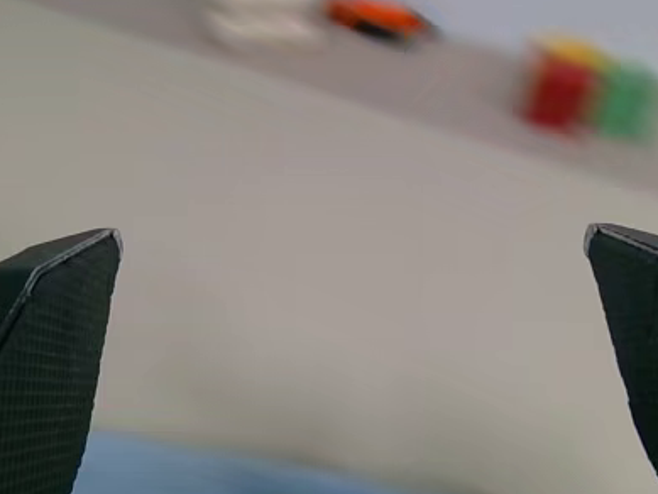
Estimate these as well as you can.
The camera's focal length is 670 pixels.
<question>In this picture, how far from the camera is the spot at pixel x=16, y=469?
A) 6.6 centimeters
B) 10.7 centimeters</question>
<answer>A) 6.6 centimeters</answer>
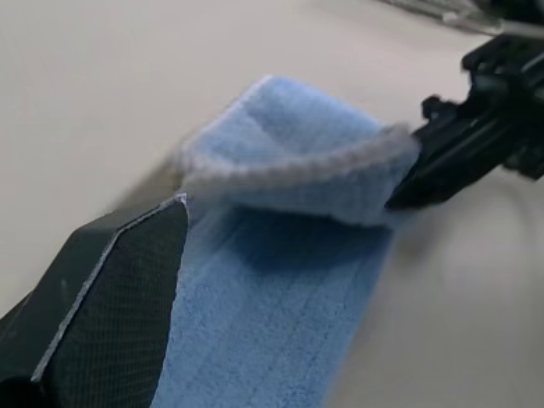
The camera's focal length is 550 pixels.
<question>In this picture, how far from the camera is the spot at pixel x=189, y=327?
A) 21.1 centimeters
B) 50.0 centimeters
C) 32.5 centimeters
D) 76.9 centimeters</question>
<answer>A) 21.1 centimeters</answer>
